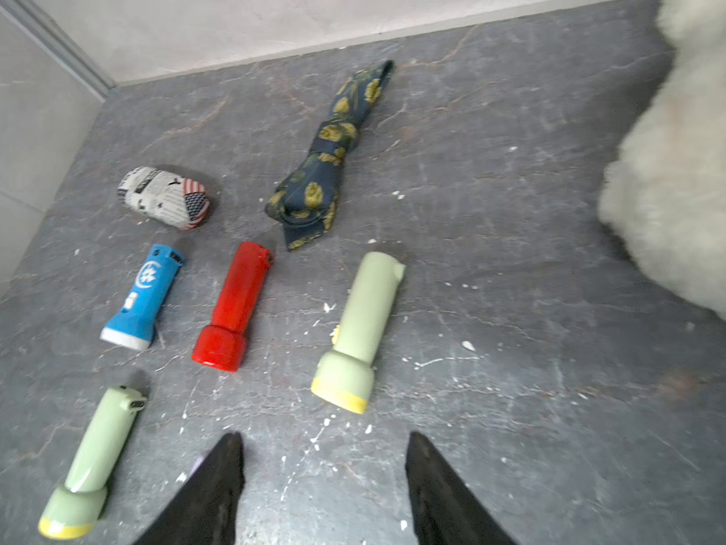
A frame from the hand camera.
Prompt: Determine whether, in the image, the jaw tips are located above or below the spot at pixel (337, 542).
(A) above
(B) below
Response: A

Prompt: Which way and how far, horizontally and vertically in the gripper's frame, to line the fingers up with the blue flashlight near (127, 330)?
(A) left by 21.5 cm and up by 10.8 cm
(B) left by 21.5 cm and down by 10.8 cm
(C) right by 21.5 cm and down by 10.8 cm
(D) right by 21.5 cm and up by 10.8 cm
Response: B

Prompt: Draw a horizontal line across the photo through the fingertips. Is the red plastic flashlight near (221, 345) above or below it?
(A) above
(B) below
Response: A

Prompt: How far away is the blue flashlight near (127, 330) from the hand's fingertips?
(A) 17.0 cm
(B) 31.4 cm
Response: B

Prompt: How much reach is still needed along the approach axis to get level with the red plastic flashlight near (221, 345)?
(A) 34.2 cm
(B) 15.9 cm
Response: B

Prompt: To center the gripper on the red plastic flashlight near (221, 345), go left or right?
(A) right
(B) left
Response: B

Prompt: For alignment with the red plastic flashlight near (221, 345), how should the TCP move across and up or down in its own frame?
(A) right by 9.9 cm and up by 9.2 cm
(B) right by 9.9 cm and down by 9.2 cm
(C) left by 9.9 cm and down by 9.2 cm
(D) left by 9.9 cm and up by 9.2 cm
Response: C

